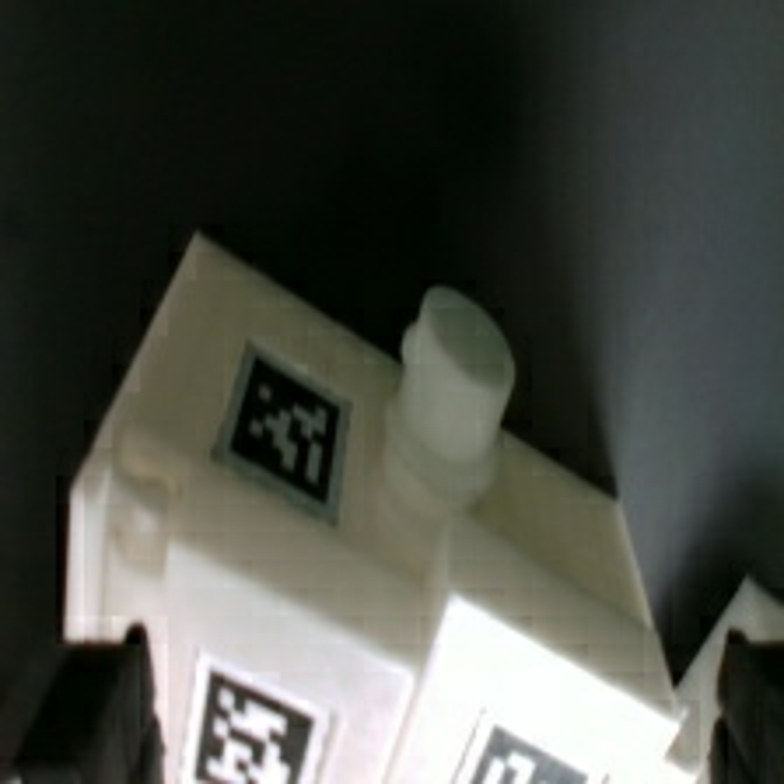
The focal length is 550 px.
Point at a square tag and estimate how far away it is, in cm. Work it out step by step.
Pixel: (243, 729)
Edge pixels: (192, 718), (323, 740)
Size in pixels = sqrt((323 - 192)**2 + (740 - 718)**2) = 133 px
Real size ~ 2.5 cm
Depth = focal length * real size / size in pixels = 550 * 2.5 / 133 = 10.3 cm
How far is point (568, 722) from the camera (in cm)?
10.0
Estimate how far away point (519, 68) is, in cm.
12.3
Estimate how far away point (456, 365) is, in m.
0.103
